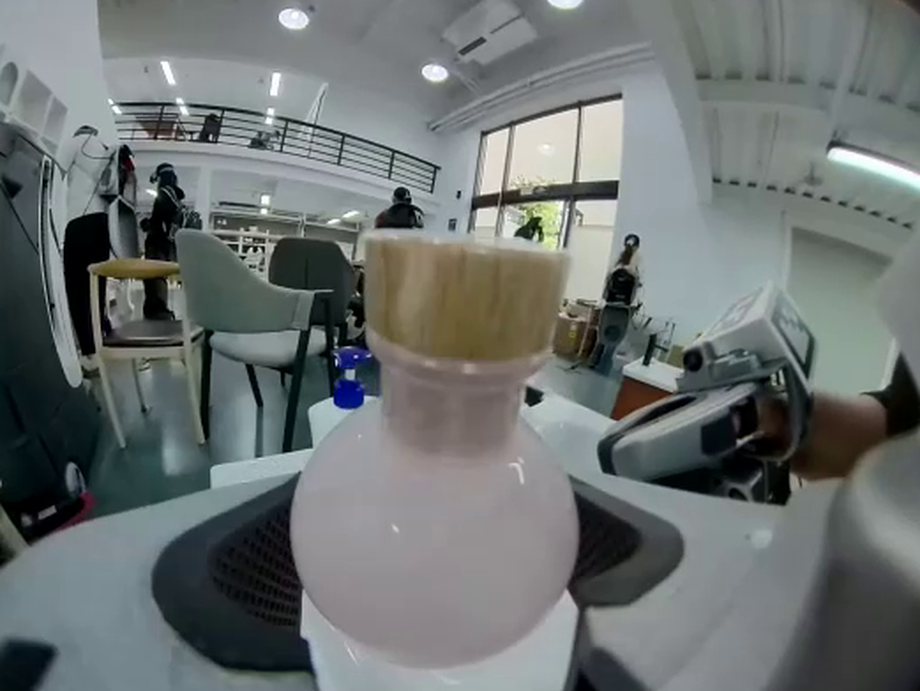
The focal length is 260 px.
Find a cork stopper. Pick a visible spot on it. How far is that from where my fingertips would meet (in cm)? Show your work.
Where the fingertips would meet: pixel (451, 466), depth ≈ 11.0 cm
Cork stopper: pixel (442, 297), depth ≈ 4.3 cm
Forward = object depth - fingertip depth = 4.3 - 11.0 = -6.7 cm
Right of the fingertips ≈ -0.6 cm
Down from the fingertips ≈ -6.1 cm
Distance = √(forward² + right² + down²) = √((-6.7)² + (-0.6)² + (-6.1)²) = 9.1 cm
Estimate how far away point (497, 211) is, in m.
5.535
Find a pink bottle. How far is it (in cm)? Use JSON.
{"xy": [435, 518], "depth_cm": 4.7}
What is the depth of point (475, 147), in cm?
554.8
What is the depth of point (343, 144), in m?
4.891
